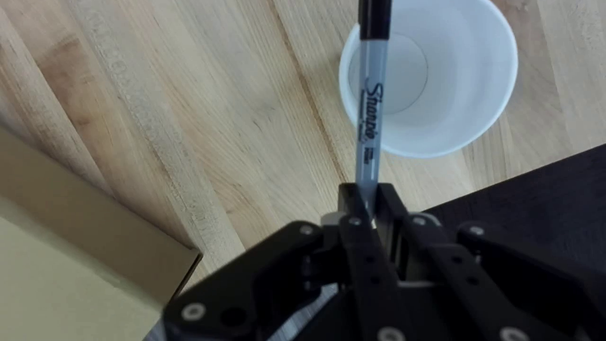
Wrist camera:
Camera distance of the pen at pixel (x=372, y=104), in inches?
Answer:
About 6 inches.
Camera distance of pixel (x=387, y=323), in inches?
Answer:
About 3 inches.
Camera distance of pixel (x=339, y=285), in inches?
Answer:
About 5 inches.
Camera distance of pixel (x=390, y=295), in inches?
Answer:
About 3 inches.
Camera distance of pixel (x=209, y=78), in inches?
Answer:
About 11 inches.
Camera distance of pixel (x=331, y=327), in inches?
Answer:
About 3 inches.
